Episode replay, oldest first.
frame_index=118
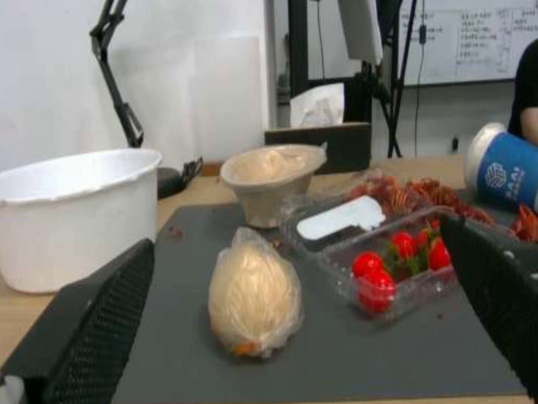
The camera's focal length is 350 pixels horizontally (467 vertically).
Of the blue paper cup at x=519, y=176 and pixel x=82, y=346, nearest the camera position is pixel x=82, y=346.
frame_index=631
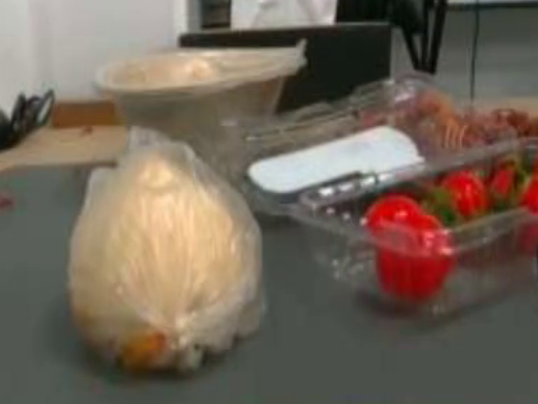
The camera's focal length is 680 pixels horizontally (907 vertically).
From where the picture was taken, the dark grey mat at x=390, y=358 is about 27.3 cm away.
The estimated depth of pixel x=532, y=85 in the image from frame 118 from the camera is 171.4 cm.
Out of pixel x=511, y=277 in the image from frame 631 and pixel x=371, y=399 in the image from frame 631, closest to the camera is pixel x=371, y=399 in the image from frame 631.
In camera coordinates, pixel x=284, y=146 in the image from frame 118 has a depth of 63.1 cm.
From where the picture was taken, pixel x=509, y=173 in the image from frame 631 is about 38.5 cm away.
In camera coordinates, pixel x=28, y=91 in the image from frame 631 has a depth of 82.6 cm.
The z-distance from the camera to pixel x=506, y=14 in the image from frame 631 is 284.7 cm.
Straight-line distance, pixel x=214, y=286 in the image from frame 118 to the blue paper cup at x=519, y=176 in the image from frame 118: 45.2 cm.
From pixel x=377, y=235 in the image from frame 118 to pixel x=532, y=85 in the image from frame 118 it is 182.8 cm.
